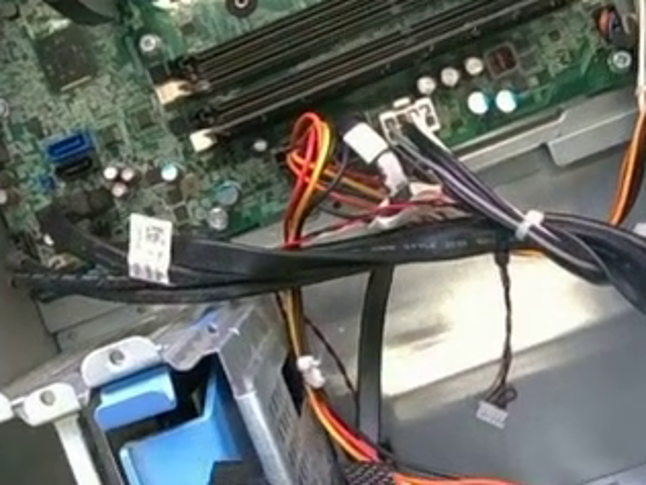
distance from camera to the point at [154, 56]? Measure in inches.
11.9 inches.
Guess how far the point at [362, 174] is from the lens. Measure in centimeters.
Roughly 26.0 centimeters.
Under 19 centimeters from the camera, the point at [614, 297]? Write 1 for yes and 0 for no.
0
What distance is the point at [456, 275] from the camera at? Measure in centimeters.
Close to 32.4 centimeters.
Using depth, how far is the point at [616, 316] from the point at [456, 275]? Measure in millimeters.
That's roughly 61 millimeters.
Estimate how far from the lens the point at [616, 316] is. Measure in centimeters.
32.3 centimeters.
